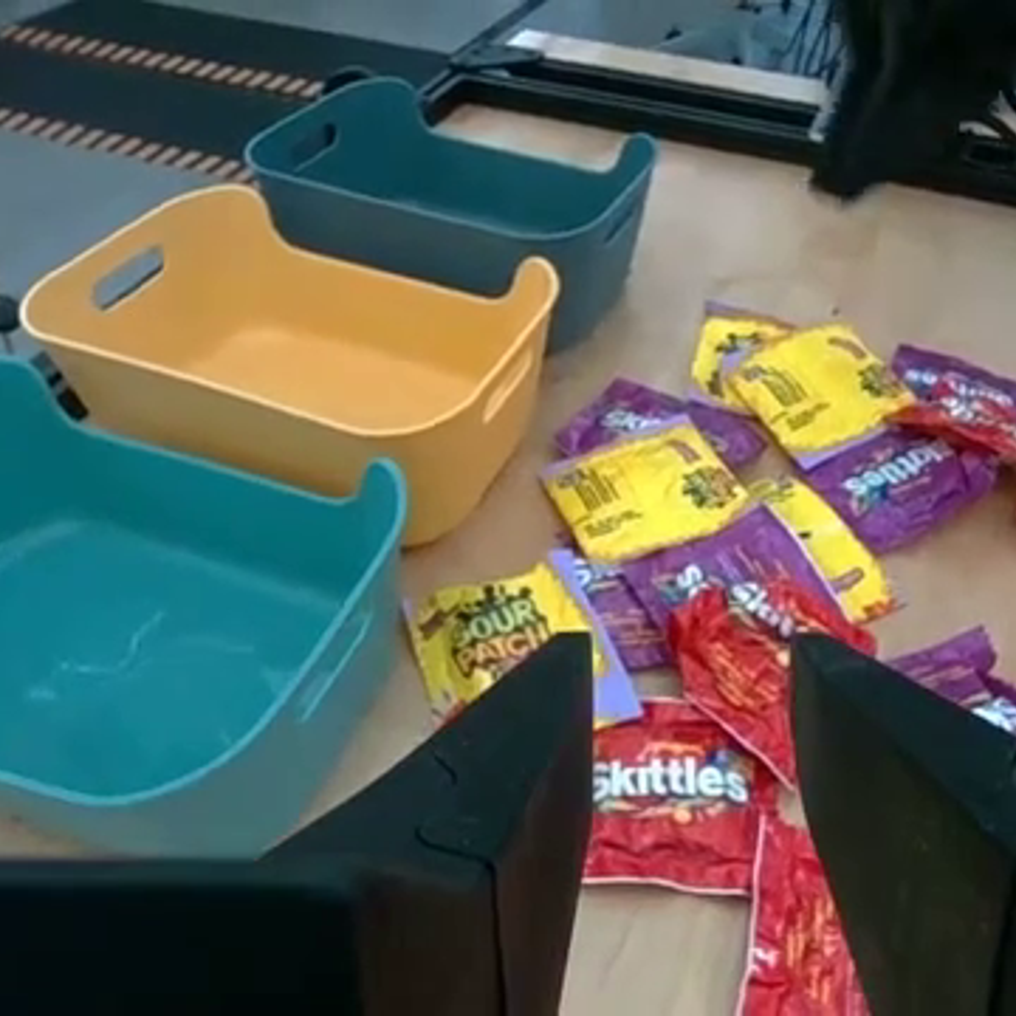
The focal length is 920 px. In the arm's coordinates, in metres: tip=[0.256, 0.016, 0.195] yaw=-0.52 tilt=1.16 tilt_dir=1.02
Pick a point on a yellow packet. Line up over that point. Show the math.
Yellow packet: at (856, 577)
Spot straight below the gripper: below the picture
Gap right in the picture ≈ 0.102 m
Gap up in the picture ≈ 0.200 m
Picture right, in the arm's axes = (cos(yaw), sin(yaw)) = (cos(-0.52), sin(-0.52)) = (0.868, -0.497)
Picture up, in the arm's axes = (-sin(yaw), cos(yaw)) = (0.497, 0.868)
Move = gap right * picture right + gap up * picture up = 0.102 * (0.868, -0.497) + 0.200 * (0.497, 0.868) = (0.188, 0.123) m
Target = tip + move = (0.256, 0.016) + (0.188, 0.123) = (0.444, 0.139) m
Distance to move = sqrt(0.188^2 + 0.123^2) = 0.225 m
Lined up before the move (within 0.02 m)? 0.225 >= 0.02, so no
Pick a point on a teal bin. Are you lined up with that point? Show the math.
Teal bin: at (71, 616)
Spot straight below the gripper: below the picture
Gap right in the picture ≈ -0.215 m
Gap up in the picture ≈ 0.167 m
Picture right, in the arm's axes = (cos(yaw), sin(yaw)) = (cos(-0.52), sin(-0.52)) = (0.868, -0.497)
Picture up, in the arm's axes = (-sin(yaw), cos(yaw)) = (0.497, 0.868)
Move = gap right * picture right + gap up * picture up = -0.215 * (0.868, -0.497) + 0.167 * (0.497, 0.868) = (-0.104, 0.252) m
Target = tip + move = (0.256, 0.016) + (-0.104, 0.252) = (0.152, 0.268) m
Distance to move = sqrt((-0.104)^2 + 0.252^2) = 0.273 m
Lined up (within 0.02 m)? 0.273 >= 0.02, so no
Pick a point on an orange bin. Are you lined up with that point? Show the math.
Orange bin: at (261, 354)
Spot straight below the gripper: below the picture
Gap right in the picture ≈ -0.189 m
Gap up in the picture ≈ 0.345 m
Picture right, in the arm's axes = (cos(yaw), sin(yaw)) = (cos(-0.52), sin(-0.52)) = (0.868, -0.497)
Picture up, in the arm's axes = (-sin(yaw), cos(yaw)) = (0.497, 0.868)
Move = gap right * picture right + gap up * picture up = -0.189 * (0.868, -0.497) + 0.345 * (0.497, 0.868) = (0.007, 0.393) m
Target = tip + move = (0.256, 0.016) + (0.007, 0.393) = (0.263, 0.409) m
Distance to move = sqrt(0.007^2 + 0.393^2) = 0.393 m
Lined up (within 0.02 m)? 0.393 >= 0.02, so no
